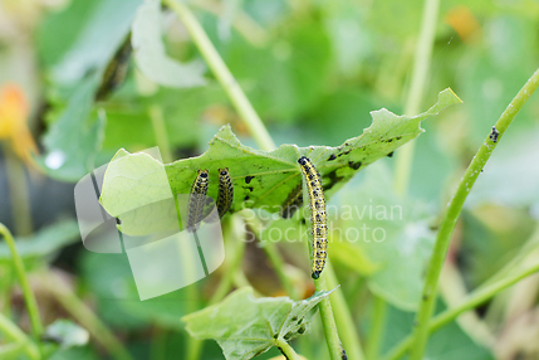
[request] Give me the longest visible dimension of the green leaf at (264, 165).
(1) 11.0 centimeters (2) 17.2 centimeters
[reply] 1
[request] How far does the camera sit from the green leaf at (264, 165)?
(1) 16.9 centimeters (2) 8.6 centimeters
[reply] 1
